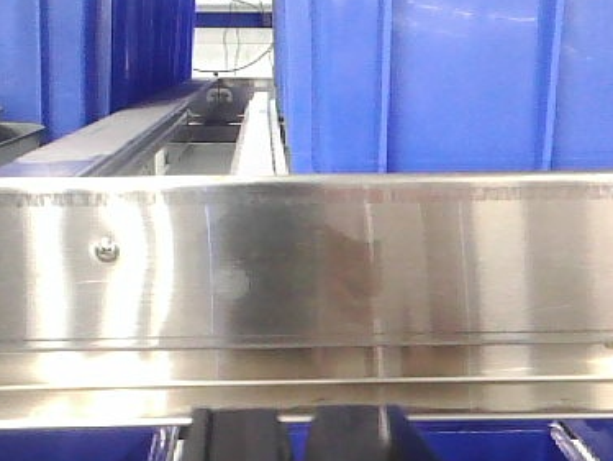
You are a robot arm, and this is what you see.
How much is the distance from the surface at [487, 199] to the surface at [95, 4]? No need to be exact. 0.35 metres
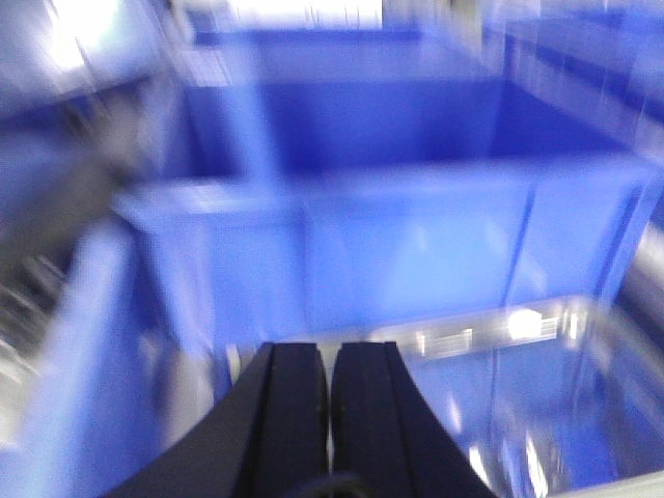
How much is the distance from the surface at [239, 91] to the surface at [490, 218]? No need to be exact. 0.36 metres
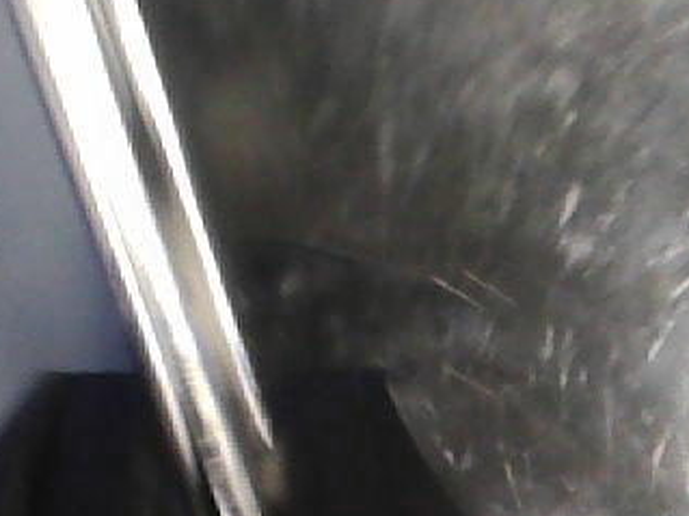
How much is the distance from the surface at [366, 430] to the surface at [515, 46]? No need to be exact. 0.08 metres
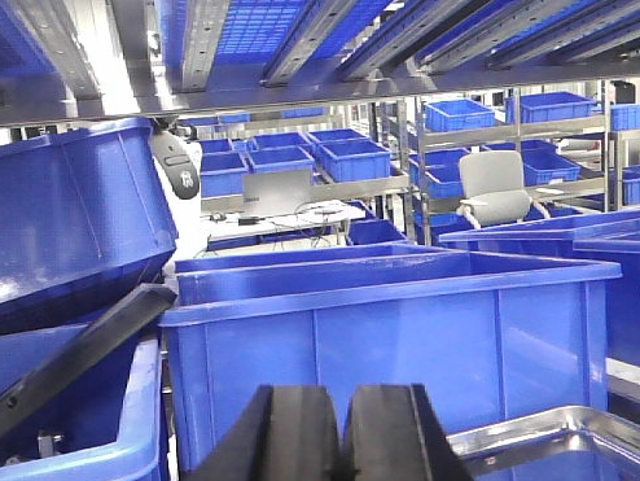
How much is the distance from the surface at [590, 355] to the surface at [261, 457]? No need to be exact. 0.66 metres
